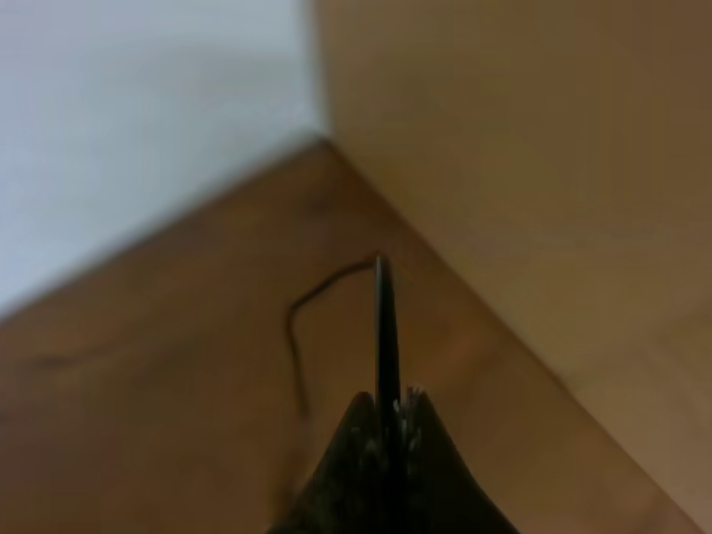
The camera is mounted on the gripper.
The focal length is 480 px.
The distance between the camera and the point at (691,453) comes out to 36.3cm.
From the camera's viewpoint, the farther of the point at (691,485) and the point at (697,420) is the point at (691,485).
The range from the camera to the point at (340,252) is 54.0cm.
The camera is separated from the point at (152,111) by 44.8cm.
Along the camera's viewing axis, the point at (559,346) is 43.6cm out.
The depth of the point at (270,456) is 44.7cm.
